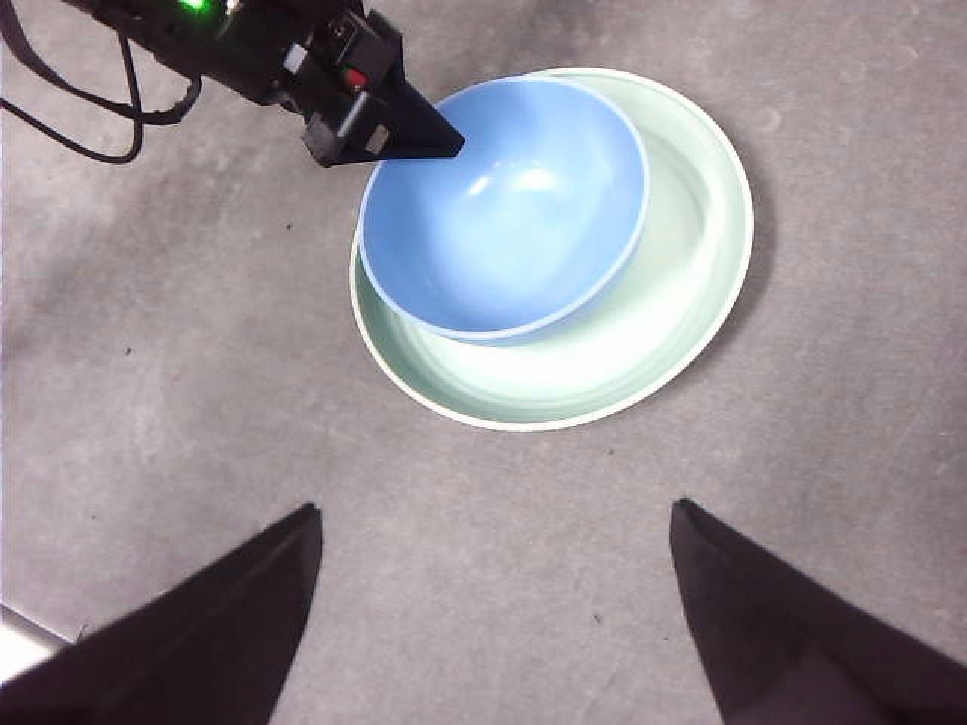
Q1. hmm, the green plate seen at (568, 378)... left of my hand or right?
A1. right

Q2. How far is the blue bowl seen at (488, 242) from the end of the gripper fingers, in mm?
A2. Estimated at 256 millimeters.

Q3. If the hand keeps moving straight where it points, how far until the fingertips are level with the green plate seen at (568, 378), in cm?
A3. Something like 19 centimeters.

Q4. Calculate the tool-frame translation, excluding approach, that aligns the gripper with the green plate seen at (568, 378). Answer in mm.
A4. Move the gripper 34 millimeters right and 53 millimeters down.

